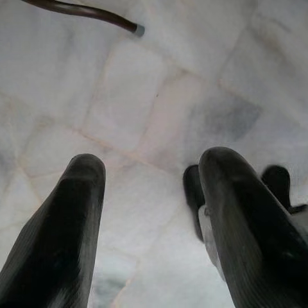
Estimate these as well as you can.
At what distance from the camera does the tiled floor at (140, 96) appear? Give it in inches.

25.4 inches.

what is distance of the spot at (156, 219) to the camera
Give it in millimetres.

651 millimetres.

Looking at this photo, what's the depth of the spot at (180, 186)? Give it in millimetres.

653 millimetres.

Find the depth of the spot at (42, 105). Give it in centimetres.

63.6 centimetres.

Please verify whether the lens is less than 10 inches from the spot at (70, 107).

No.

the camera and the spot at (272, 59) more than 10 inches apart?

Yes.

